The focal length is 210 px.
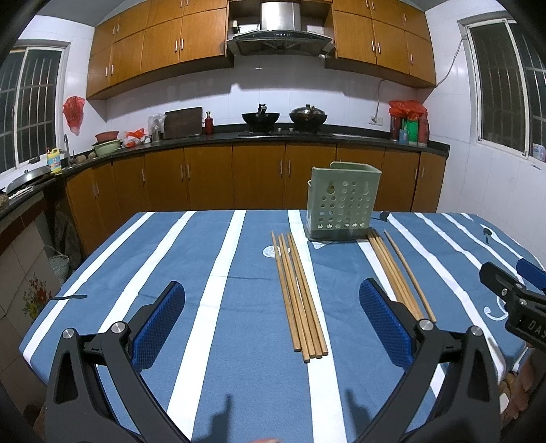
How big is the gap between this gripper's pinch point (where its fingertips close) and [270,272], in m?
0.194

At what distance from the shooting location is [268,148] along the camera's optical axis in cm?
144.0

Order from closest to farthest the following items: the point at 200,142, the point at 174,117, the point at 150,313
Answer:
1. the point at 150,313
2. the point at 200,142
3. the point at 174,117

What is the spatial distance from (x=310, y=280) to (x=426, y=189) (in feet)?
6.228

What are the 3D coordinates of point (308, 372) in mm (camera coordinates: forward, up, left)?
(169, -153, -36)

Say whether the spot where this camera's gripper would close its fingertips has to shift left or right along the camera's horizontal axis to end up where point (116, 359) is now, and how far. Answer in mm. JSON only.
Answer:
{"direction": "left", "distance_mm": 53}

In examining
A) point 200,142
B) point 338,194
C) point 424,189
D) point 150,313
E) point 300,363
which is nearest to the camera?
point 150,313

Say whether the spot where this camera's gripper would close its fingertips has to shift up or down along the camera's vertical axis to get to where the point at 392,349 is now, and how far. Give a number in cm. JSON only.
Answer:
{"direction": "down", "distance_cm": 2.0}

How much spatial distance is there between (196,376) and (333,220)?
1.113 feet

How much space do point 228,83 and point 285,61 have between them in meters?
0.603

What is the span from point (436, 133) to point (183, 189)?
2.456m

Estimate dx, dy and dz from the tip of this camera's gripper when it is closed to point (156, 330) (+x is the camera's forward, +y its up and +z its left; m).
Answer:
(-0.056, -0.014, 0.052)

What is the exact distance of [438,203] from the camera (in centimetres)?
162.1

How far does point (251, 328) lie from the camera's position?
22.4cm

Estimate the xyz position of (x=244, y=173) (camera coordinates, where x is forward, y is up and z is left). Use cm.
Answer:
(151.9, 35.2, 20.4)

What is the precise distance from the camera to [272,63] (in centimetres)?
161.5

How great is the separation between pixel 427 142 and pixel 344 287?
2256 millimetres

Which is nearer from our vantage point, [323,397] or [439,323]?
[323,397]

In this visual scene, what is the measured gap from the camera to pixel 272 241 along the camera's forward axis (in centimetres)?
40.4

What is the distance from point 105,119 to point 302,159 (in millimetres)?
2387

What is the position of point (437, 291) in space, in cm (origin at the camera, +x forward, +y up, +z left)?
(24.9, -11.4, -26.9)

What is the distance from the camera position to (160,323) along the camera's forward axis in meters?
0.080

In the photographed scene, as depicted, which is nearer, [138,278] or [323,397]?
[323,397]

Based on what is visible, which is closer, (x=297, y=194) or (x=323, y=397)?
(x=323, y=397)

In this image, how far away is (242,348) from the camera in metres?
0.198

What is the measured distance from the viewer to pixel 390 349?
6.8 cm

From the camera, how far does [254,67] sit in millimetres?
1633
